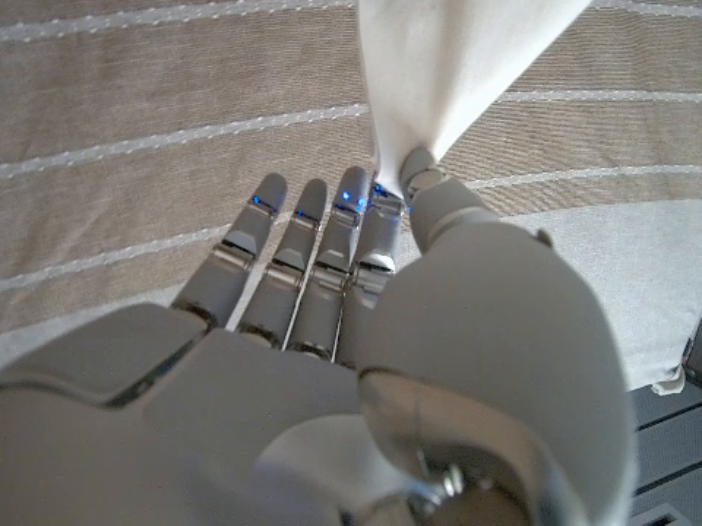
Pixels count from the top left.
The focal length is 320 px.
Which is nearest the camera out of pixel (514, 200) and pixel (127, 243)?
pixel (127, 243)
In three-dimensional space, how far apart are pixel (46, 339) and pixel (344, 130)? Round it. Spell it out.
forty-five centimetres
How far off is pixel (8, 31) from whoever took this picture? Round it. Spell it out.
thirty-two centimetres
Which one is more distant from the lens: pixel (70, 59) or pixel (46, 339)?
pixel (46, 339)
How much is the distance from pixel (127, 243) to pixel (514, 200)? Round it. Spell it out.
fifty-five centimetres
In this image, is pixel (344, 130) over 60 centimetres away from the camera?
no
